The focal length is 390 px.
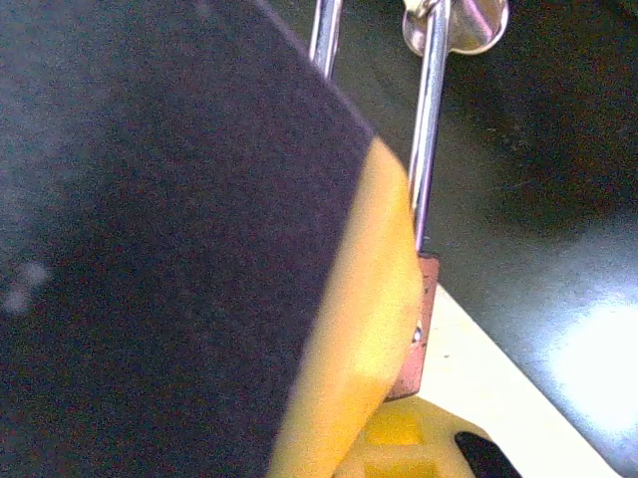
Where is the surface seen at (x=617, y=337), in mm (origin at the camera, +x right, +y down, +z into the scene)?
(125, 41, 162)

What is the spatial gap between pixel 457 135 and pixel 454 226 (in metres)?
0.04

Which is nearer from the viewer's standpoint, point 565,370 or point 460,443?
point 460,443

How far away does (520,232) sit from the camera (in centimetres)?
16.4

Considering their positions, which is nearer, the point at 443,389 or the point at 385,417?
the point at 385,417

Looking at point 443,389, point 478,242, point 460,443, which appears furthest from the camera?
point 478,242

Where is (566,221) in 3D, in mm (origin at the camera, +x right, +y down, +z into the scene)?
(104, -8, 164)

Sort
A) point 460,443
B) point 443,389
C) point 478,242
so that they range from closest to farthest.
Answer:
point 460,443 → point 443,389 → point 478,242

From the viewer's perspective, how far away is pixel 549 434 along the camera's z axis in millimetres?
142

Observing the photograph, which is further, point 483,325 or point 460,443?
point 483,325

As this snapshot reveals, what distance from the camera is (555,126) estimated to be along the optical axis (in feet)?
0.52

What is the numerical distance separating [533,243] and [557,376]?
5.4 centimetres

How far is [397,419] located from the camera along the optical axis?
71mm

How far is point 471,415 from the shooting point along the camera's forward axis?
0.14m

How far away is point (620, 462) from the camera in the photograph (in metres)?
0.14

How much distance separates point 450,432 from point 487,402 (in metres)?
0.09

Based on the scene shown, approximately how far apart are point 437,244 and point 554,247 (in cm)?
5.2

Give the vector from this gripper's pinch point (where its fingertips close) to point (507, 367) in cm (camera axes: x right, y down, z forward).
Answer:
(7.0, 1.3, 5.6)

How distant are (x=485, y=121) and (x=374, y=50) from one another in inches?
2.26

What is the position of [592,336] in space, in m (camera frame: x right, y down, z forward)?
(0.113, 0.040, 0.160)

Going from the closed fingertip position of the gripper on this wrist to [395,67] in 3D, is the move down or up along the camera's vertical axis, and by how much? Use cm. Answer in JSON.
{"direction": "up", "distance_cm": 11.1}

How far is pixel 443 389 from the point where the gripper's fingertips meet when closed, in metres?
0.07

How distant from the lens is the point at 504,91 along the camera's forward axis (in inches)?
6.20

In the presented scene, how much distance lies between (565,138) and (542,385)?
0.10 metres

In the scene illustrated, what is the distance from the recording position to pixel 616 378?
0.511 ft

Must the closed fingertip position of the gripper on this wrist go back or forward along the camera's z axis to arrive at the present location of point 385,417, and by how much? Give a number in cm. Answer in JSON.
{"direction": "back", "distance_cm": 2.1}

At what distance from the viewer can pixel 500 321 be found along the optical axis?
0.508ft
